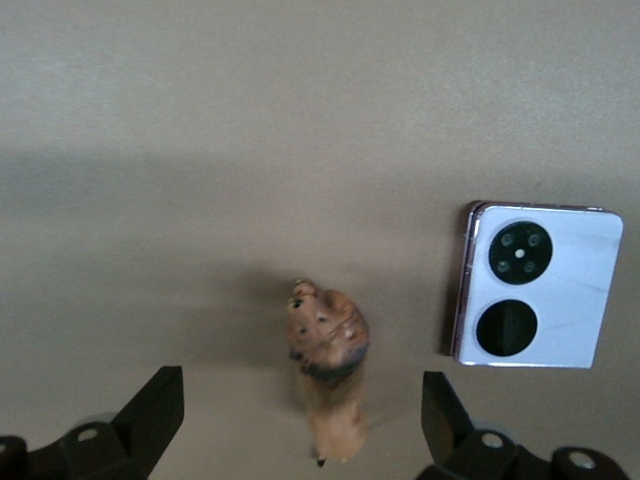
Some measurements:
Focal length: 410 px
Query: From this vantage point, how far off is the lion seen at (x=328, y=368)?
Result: 0.184 m
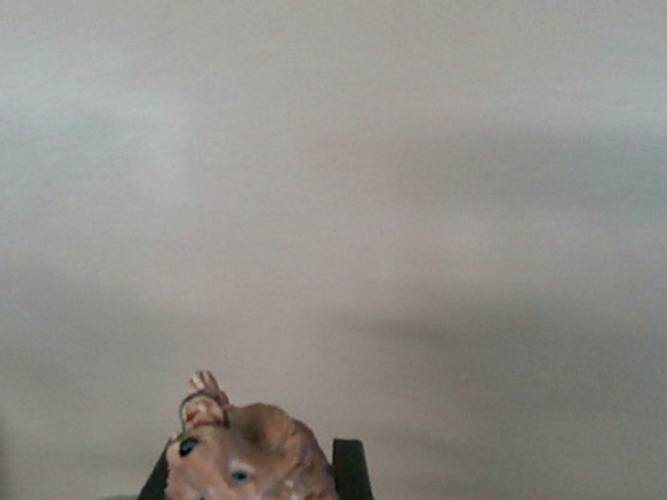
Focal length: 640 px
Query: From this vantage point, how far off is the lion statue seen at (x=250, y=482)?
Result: 0.114 m
